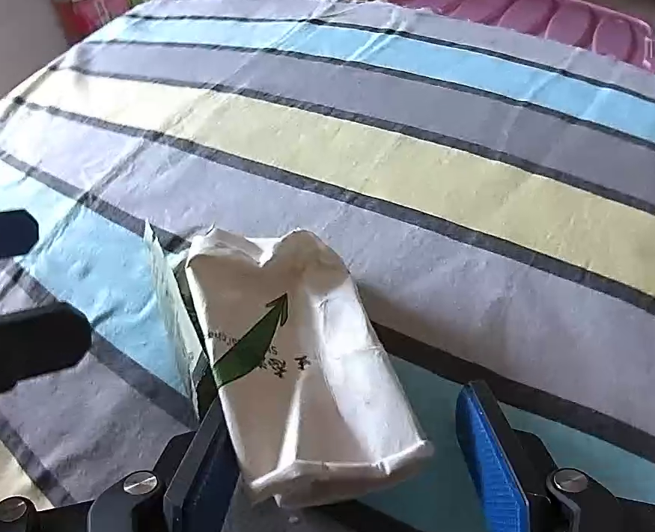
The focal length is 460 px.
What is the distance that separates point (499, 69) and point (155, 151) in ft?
0.646

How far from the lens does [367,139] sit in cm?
20.6

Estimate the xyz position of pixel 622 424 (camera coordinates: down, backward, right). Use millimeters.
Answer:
(46, -110, 86)

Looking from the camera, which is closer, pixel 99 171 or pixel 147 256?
pixel 147 256

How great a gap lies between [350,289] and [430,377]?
1.41 inches

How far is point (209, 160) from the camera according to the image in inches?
8.33

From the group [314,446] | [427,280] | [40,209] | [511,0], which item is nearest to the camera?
[314,446]

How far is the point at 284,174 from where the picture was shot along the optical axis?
0.648 ft

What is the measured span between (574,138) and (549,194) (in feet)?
0.154

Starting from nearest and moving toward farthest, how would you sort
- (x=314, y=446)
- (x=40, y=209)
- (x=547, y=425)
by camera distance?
(x=314, y=446)
(x=547, y=425)
(x=40, y=209)

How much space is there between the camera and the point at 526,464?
0.078 meters

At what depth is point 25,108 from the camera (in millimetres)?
305

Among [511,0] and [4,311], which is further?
[511,0]

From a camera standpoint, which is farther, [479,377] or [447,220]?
[447,220]

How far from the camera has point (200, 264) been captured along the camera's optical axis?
12.8 centimetres

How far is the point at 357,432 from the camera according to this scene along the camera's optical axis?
9.9 centimetres

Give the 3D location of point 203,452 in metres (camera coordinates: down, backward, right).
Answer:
(0.037, -0.086, -0.025)

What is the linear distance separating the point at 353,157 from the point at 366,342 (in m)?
0.109

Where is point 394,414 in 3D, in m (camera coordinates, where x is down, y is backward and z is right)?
(0.033, -0.099, 0.015)

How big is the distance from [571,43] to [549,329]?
28.58 inches

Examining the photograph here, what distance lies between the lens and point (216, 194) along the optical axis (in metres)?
0.195

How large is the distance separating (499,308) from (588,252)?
0.149ft

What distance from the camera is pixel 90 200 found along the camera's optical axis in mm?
208
